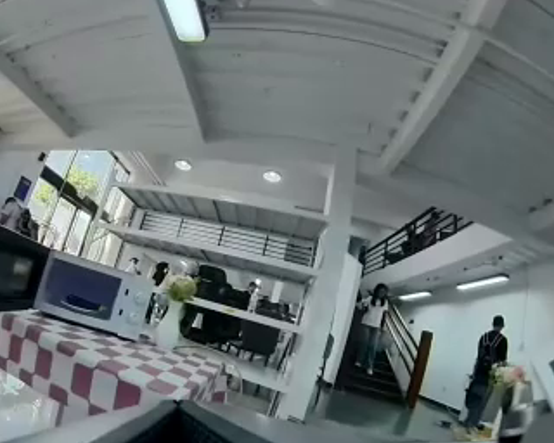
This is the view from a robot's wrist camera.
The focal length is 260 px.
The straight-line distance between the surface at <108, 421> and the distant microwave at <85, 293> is 1.0 m.
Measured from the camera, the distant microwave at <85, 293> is 0.8 m away.
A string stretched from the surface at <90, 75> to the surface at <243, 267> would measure 2.5 m.
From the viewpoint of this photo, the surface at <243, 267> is 2.4 m away.
